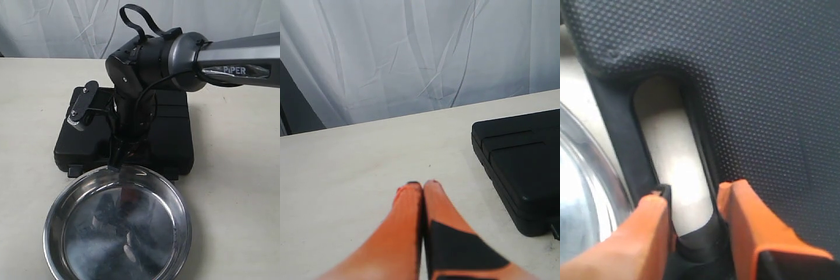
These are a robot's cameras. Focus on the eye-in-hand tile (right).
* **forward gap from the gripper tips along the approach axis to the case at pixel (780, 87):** 23 millimeters
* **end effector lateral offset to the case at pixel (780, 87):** Right by 35 millimeters
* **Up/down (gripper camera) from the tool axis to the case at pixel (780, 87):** Up
